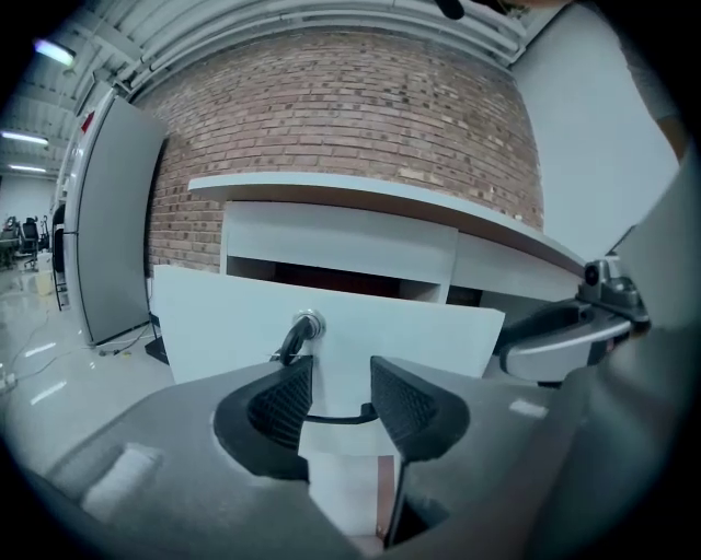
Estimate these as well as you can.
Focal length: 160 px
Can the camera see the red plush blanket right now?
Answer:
nope
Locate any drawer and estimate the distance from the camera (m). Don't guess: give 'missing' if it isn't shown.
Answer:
(219, 329), 0.124 m
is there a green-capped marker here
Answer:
nope
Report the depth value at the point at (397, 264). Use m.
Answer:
0.204 m
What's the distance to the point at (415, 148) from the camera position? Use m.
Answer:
0.655 m
